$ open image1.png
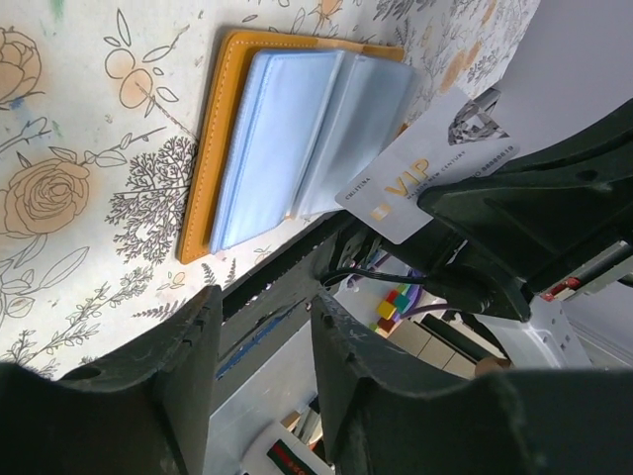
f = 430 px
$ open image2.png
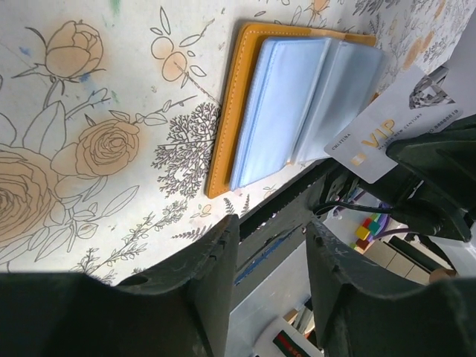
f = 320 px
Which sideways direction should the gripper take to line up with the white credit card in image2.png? right
